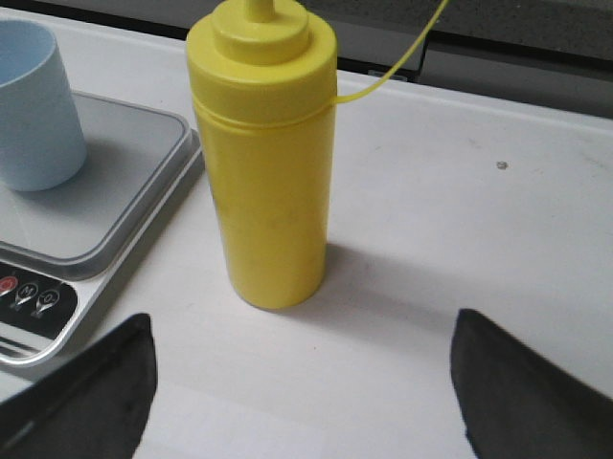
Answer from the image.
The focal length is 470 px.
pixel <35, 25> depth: 0.279 m
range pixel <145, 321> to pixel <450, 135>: 0.354 m
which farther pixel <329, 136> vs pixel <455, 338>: Pixel <329, 136>
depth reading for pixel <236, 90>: 0.174 m
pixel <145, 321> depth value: 0.106 m
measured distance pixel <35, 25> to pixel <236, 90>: 0.181 m
